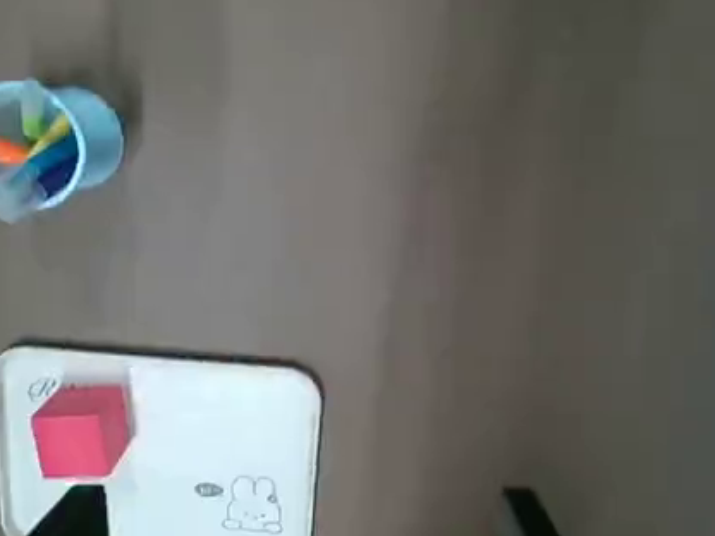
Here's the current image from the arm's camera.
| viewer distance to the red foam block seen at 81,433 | 0.562 metres |
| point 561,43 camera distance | 0.553 metres |
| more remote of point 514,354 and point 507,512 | point 514,354 |
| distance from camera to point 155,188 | 0.576 metres |
